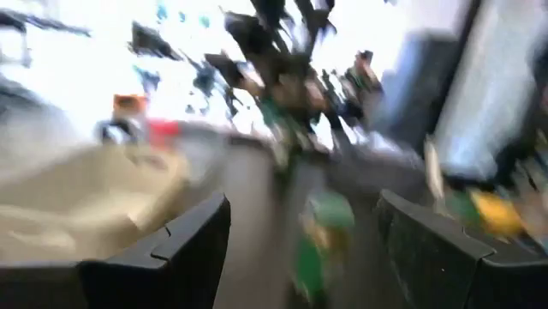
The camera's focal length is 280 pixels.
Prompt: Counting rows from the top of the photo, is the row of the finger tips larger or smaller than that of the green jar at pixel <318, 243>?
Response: Smaller

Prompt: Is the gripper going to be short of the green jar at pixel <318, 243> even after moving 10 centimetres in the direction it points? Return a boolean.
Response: True

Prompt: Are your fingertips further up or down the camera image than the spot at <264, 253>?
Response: Up

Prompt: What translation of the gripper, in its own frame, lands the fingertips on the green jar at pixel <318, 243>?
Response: 3.6 centimetres right, 13.5 centimetres down and 15.6 centimetres forward

